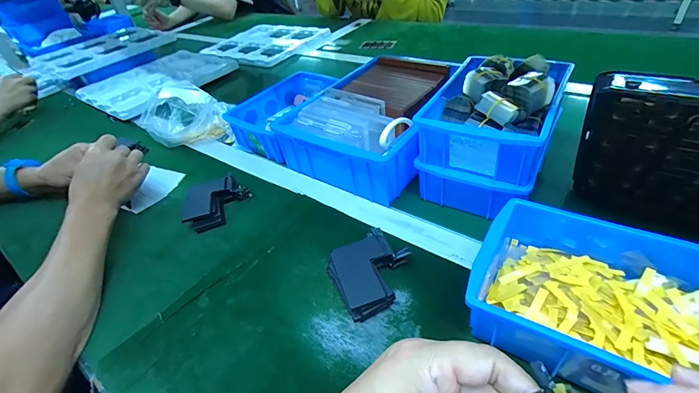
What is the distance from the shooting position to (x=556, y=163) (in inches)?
19.72

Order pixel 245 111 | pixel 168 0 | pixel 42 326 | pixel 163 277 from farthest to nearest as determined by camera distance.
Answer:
pixel 168 0 → pixel 245 111 → pixel 163 277 → pixel 42 326

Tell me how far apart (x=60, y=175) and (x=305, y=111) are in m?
0.406

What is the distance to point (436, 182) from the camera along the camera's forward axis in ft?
1.378

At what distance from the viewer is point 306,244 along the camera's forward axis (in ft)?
1.378

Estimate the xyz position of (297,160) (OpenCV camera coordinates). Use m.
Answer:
(-0.078, -0.054, 0.517)

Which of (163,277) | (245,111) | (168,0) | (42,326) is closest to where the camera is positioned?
(42,326)

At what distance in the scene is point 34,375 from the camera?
0.989 ft

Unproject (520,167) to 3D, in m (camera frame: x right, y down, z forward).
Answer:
(0.172, -0.029, 0.344)

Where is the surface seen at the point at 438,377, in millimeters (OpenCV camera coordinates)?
(43, 87, 165)

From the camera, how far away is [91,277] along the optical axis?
375 millimetres

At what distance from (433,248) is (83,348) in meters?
0.377

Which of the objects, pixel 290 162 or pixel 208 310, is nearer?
pixel 208 310

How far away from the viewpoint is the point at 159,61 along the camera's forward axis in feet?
3.335

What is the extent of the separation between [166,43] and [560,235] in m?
1.205

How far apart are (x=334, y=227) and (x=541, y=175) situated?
1.089ft

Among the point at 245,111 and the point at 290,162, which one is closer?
the point at 290,162

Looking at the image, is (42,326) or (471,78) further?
(471,78)

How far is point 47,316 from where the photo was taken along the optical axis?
1.062ft

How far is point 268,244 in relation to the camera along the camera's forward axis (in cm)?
42.6

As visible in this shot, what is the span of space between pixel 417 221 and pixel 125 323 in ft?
1.121

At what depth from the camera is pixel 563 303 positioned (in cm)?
28.8

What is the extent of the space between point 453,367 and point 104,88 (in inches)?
43.90
